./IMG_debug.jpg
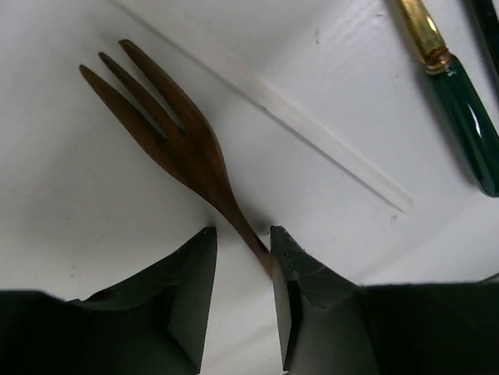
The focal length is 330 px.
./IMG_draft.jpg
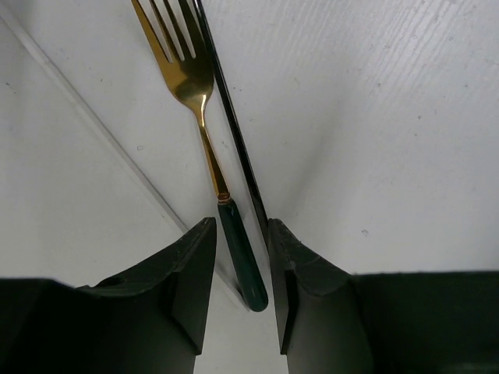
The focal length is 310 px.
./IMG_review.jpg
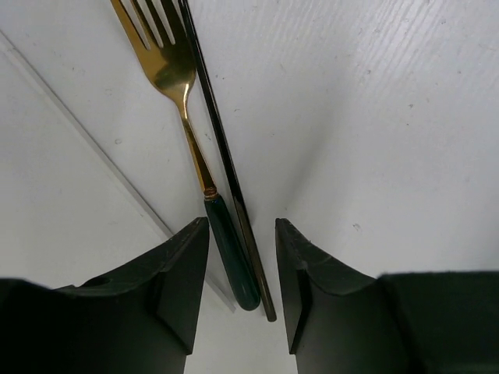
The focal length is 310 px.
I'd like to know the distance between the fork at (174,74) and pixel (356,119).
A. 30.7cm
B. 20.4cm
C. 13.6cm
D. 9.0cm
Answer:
D
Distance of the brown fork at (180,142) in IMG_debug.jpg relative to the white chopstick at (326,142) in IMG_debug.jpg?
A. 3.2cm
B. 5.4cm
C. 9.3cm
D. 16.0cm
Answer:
B
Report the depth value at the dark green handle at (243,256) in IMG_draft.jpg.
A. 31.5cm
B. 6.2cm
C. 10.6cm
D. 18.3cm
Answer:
D
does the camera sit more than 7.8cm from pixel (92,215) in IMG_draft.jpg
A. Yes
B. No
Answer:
A
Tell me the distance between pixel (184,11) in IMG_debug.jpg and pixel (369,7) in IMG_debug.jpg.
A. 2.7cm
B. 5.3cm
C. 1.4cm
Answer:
B
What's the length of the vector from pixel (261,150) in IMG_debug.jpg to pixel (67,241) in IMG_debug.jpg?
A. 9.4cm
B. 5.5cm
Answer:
A
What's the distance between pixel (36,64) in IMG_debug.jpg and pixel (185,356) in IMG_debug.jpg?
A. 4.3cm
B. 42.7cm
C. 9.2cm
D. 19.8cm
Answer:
C
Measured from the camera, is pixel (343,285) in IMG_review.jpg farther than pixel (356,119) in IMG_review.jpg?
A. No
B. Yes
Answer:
A
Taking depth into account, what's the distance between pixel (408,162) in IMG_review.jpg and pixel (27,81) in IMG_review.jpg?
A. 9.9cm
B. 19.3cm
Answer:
B
